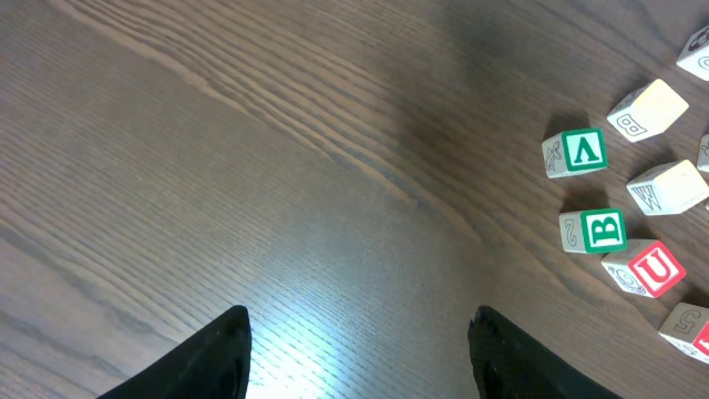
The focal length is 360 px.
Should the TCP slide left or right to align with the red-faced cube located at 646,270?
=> right
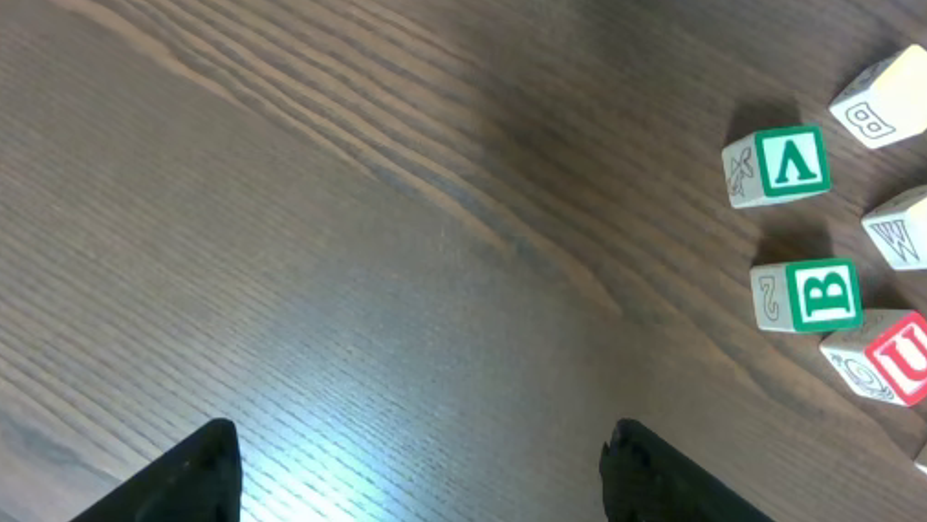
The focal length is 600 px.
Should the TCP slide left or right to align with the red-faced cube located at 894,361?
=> right
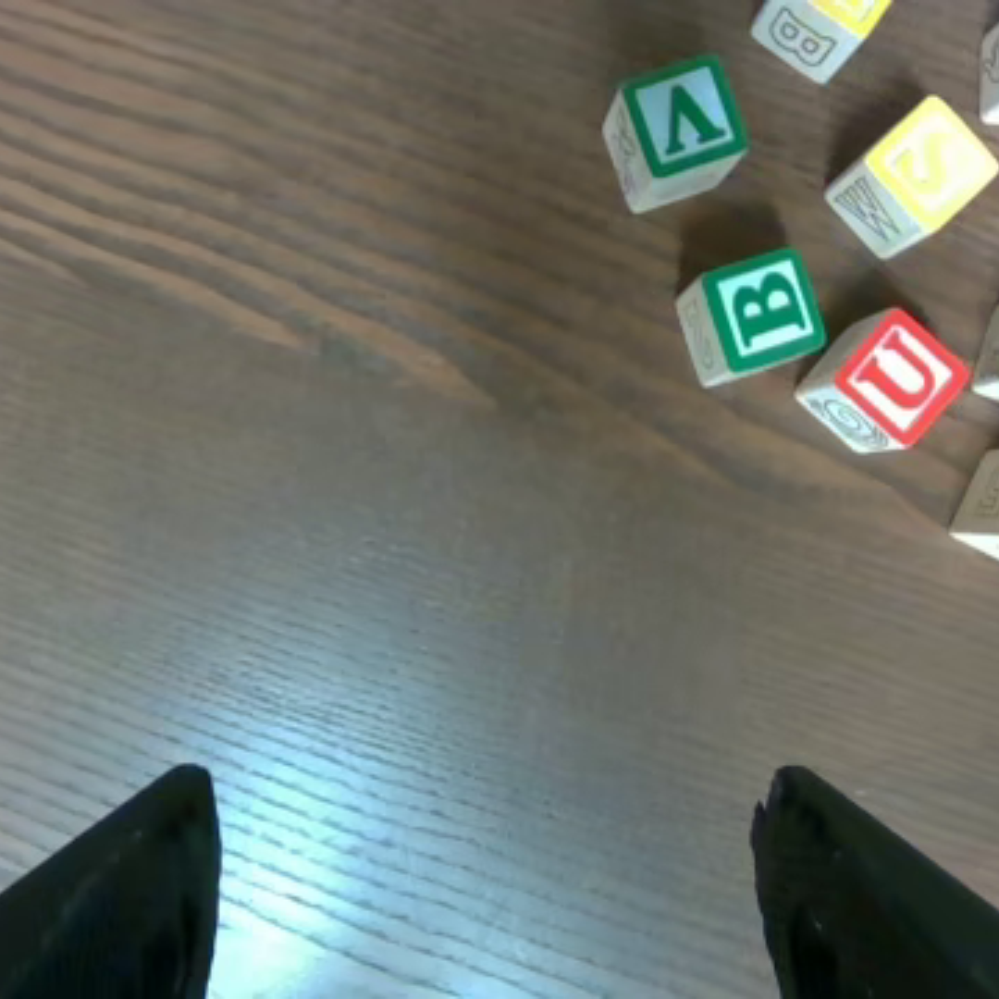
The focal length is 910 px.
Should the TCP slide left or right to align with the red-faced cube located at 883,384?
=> right
